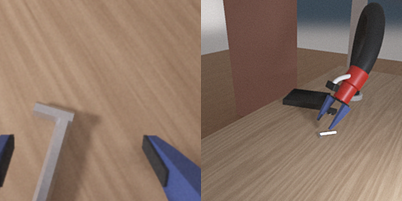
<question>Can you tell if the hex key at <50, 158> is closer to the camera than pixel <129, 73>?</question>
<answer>yes</answer>
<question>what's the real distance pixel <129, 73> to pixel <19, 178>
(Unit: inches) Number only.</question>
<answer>4.0</answer>
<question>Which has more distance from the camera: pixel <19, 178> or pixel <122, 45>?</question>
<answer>pixel <122, 45></answer>
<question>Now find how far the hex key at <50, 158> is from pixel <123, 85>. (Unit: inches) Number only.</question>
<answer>2.8</answer>
